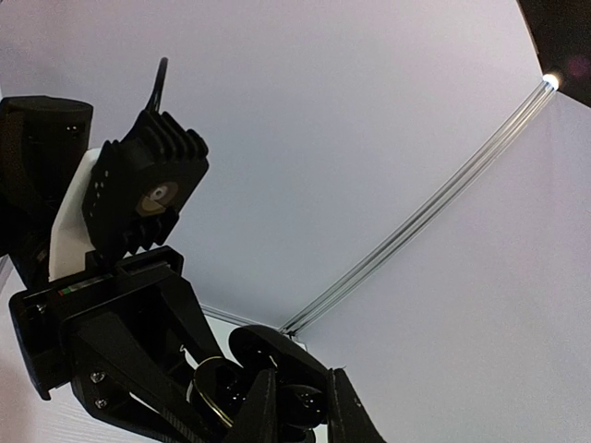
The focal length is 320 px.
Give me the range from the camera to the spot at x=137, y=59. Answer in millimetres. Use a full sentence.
Measured from the camera, the spot at x=137, y=59 is 369 millimetres away.
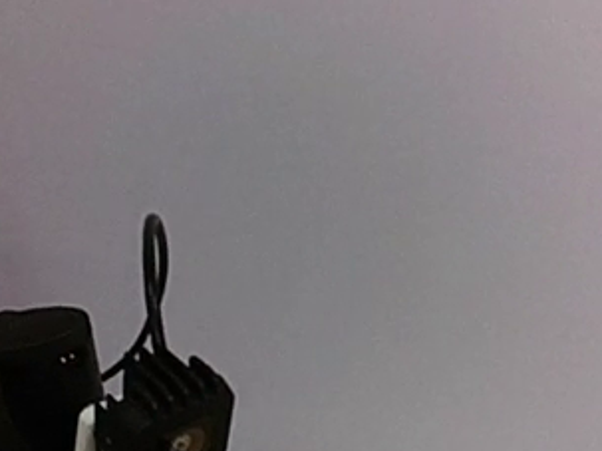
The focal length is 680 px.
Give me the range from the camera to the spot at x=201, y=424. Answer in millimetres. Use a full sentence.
Measured from the camera, the spot at x=201, y=424 is 185 millimetres away.
